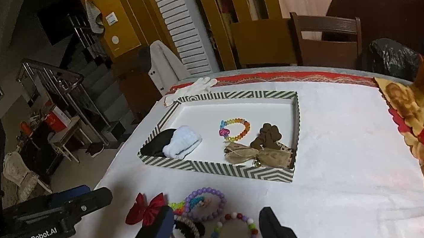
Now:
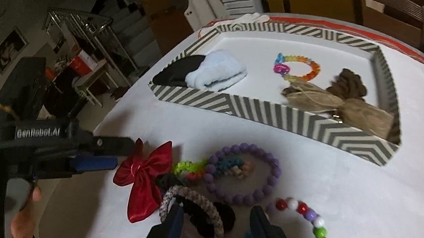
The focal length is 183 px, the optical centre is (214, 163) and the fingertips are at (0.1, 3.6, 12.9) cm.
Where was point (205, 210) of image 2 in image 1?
[187, 224]
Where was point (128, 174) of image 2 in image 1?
[137, 215]
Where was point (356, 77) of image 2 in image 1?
[273, 128]
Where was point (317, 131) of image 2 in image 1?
[243, 173]
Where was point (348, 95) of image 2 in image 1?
[265, 143]
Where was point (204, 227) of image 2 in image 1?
[189, 235]
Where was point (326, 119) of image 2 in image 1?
[245, 166]
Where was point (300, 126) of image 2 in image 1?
[233, 172]
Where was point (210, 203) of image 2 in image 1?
[189, 220]
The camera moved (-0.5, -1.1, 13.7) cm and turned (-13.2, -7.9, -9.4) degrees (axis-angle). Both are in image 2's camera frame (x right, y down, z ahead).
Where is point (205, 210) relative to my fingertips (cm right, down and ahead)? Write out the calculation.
Same point in image 1: (187, 224)
Lens distortion: too large to triangulate
Estimated depth ≈ 13.1 cm
Right of the camera = (x − centre x) × depth ÷ focal length = (205 − 214) × 13.1 ÷ 183 = -0.6 cm
Down from the camera = (y − centre y) × depth ÷ focal length = (210 − 163) × 13.1 ÷ 183 = 3.4 cm
From the fingertips = (right, down, depth) − fingertips = (-0.6, 3.4, 13.1) − (0.1, 3.6, 12.9) = (-0.7, -0.2, 0.2) cm
Between the fingers? yes
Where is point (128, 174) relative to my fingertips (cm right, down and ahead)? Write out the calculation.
Same point in image 1: (137, 215)
Lens distortion: too large to triangulate
Estimated depth ≈ 20.0 cm
Right of the camera ≈ -10.2 cm
Down from the camera ≈ 1.4 cm
From the fingertips = (right, down, depth) − fingertips = (-10.2, 1.4, 20.0) − (0.1, 3.6, 12.9) = (-10.3, -2.2, 7.1) cm
Between the fingers? no
